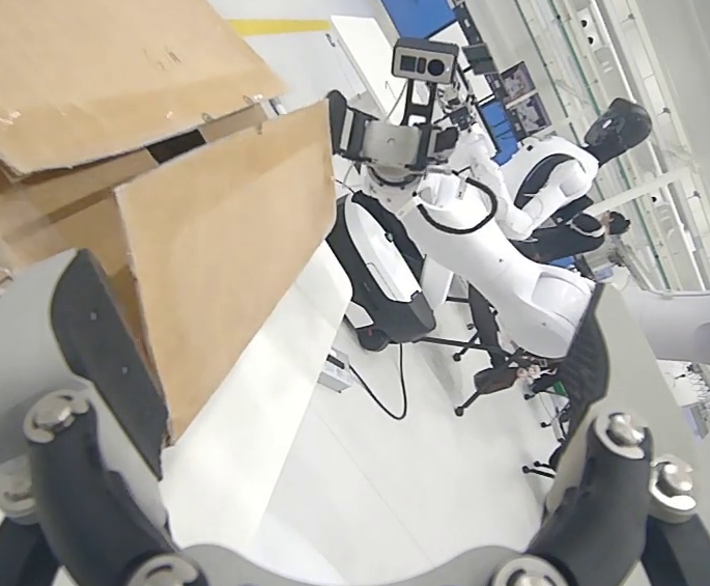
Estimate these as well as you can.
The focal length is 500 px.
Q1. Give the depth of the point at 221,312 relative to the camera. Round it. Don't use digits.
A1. Eleven inches.

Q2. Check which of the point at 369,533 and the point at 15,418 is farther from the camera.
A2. The point at 369,533.

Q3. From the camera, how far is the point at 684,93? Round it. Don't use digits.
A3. Two hundred sixty-one inches.

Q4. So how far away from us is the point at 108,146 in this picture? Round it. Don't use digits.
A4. Nine inches.

